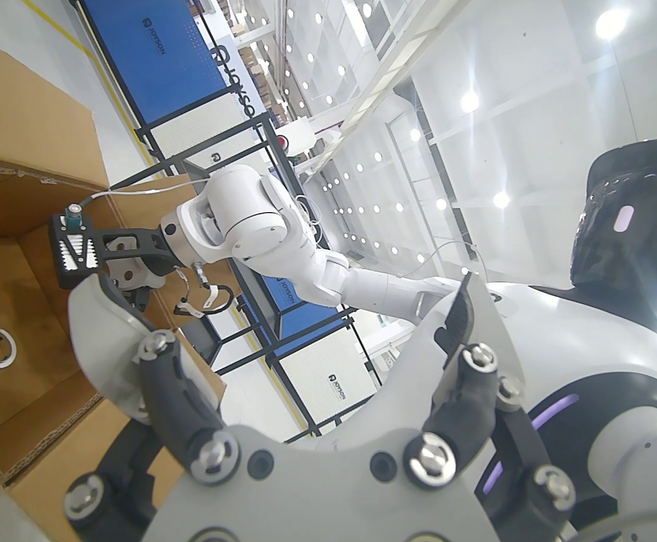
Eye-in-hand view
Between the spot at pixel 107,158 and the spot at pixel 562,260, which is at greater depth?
The spot at pixel 562,260.
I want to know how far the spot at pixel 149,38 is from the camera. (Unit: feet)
Around 8.2 feet.
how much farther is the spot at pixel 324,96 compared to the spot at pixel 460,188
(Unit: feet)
Around 4.0 feet.
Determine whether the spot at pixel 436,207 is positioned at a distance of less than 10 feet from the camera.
No.
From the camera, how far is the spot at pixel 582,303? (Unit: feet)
Around 1.2 feet.
